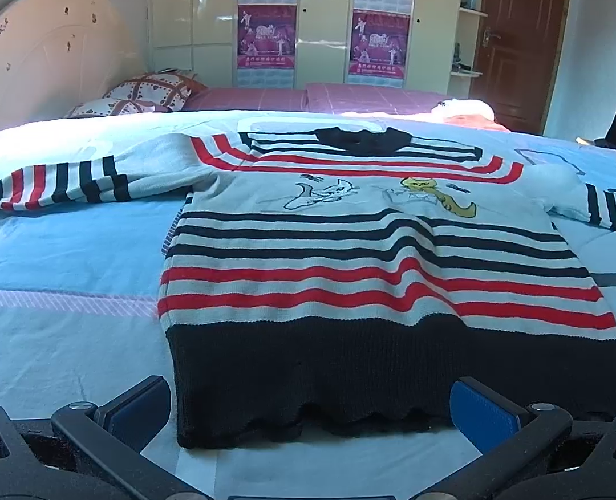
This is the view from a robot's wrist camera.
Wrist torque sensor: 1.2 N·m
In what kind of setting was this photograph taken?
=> The photograph appears to have been taken in a bedroom.
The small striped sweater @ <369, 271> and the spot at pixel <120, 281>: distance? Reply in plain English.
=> Taking depth into account, the small striped sweater @ <369, 271> and the spot at pixel <120, 281> are 22cm apart.
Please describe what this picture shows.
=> A striped sweater in white, black and red, with two cartoon figures on its chest, is spread out in front of a gripper in a room with pillows, pink posters and a brown door in the background.
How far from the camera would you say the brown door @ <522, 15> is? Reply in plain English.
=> The camera is separated from the brown door @ <522, 15> by 295cm.
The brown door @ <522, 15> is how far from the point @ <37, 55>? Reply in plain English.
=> distance from the point @ <37, 55> to the brown door @ <522, 15> is roughly 358cm
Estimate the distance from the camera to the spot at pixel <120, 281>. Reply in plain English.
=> Measured from the camera, the spot at pixel <120, 281> is 34cm away.
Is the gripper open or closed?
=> It is open.
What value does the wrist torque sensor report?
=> The wrist torque sensor reports 1.2 N·m.
